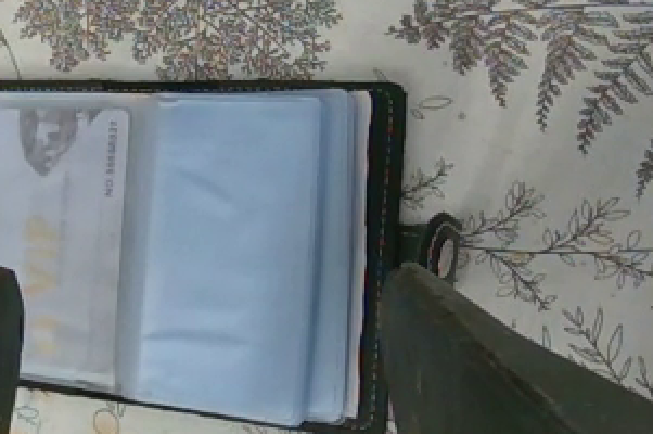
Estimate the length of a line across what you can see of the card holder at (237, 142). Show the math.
True size ≈ 10.0 cm
Edge pixels: (166, 404), (181, 83)
Size in pixels = √((181 - 166)² + (404 - 83)²) = 321 px
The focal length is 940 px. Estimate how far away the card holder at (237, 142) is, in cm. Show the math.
Distance from the camera = focal length · true size / size in pixels = 940 · 10.0 / 321 = 29.3 cm
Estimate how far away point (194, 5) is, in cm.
30.8
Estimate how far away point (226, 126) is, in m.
0.288
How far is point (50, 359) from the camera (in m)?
0.309
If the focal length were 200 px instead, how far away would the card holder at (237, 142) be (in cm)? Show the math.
Distance from the camera = focal length · true size / size in pixels = 200 · 10.0 / 321 = 6.2 cm
